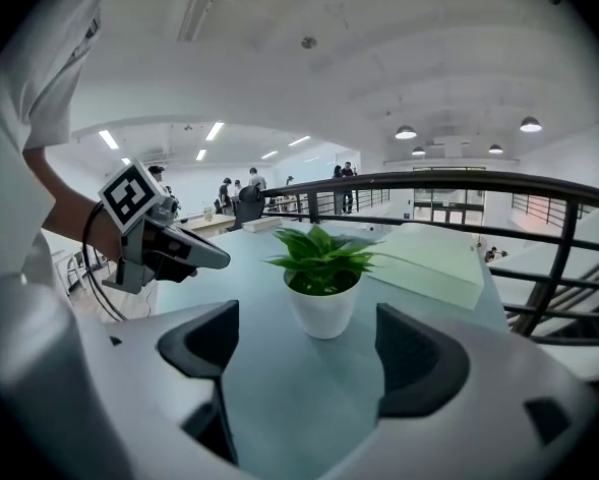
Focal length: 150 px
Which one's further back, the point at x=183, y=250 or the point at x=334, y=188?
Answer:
The point at x=334, y=188.
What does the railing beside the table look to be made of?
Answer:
Dark painted metal
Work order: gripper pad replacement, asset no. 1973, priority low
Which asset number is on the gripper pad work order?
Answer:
The work order lists asset no. 1973.
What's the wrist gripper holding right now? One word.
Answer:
Nothing
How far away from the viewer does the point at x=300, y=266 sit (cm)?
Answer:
~19.3 cm.
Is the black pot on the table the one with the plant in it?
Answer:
The pot with the plant is white, not black.
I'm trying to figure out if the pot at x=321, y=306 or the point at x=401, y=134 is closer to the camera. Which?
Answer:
The pot at x=321, y=306.
